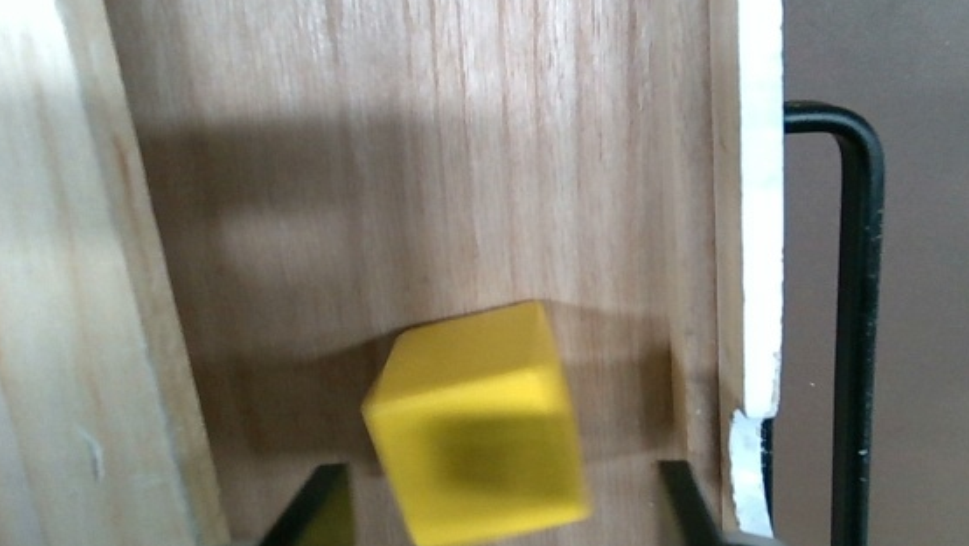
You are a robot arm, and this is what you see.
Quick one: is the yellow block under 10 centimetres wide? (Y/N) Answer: Y.
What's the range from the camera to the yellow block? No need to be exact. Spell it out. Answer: Sixteen centimetres.
